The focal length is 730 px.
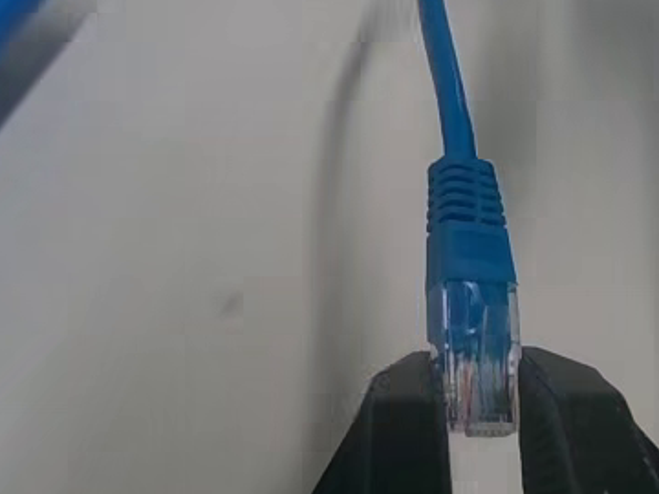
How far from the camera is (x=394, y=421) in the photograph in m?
0.075

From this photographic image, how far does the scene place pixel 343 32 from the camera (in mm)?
234

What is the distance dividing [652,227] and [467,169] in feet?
0.343

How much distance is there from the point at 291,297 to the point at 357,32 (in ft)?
0.343

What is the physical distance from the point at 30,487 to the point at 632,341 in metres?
0.135

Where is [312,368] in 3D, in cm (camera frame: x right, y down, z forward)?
(-0.4, 2.7, 15.8)

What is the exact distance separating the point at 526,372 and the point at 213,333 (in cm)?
8.7

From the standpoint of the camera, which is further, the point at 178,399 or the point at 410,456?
the point at 178,399

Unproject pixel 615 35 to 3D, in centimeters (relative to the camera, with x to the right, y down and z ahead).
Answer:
(10.4, -7.7, 25.7)

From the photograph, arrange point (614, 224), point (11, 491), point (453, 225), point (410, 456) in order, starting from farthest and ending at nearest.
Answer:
point (614, 224)
point (11, 491)
point (453, 225)
point (410, 456)

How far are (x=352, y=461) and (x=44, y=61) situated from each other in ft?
0.564

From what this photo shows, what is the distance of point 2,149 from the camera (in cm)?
18.7

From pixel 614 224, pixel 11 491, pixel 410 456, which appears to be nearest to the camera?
pixel 410 456

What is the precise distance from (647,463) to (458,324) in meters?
0.035

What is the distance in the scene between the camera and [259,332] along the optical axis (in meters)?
0.162

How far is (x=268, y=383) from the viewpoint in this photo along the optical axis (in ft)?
0.506

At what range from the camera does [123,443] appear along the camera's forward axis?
0.142 meters

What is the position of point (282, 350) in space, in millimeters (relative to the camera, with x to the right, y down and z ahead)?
(-10, 23, 160)

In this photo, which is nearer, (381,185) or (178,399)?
(178,399)

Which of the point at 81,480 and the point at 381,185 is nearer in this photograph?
the point at 81,480

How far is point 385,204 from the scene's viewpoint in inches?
7.53

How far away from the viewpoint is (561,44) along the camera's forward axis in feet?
0.815

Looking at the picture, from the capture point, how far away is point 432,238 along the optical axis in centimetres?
10.5
